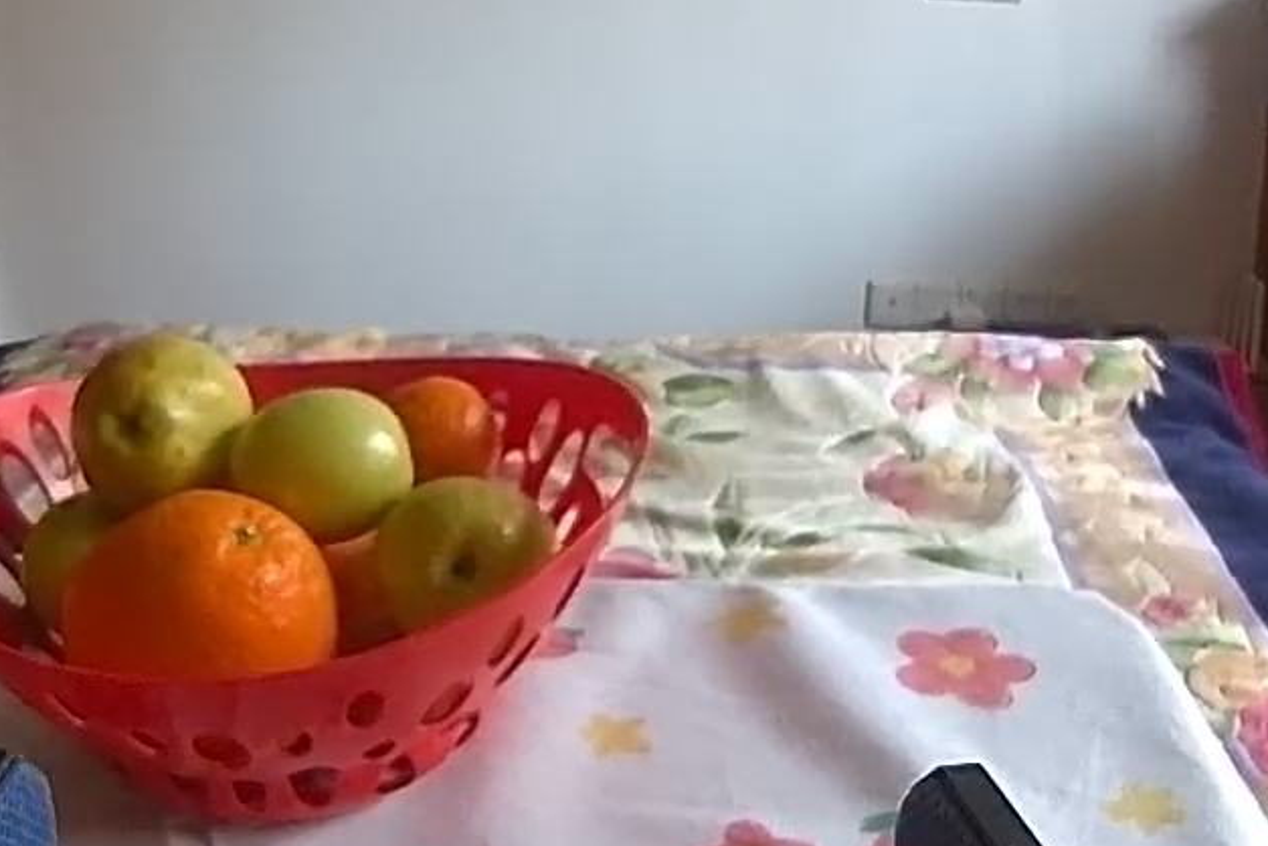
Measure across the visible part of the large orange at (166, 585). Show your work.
Actual size ≈ 7.4 cm
Opposite edges: (67, 585), (334, 585)
Size in the image = 334 − 67 = 267 px
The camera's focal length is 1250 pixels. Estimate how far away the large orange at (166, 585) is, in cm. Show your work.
Depth = focal length × actual size / size in the image = 1250 × 7.4 / 267 = 34.6 cm
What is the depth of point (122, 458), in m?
0.366
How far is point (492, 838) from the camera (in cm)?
35.5
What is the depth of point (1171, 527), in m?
1.017
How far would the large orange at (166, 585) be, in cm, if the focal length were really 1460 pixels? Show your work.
Depth = focal length × actual size / size in the image = 1460 × 7.4 / 267 = 40.5 cm
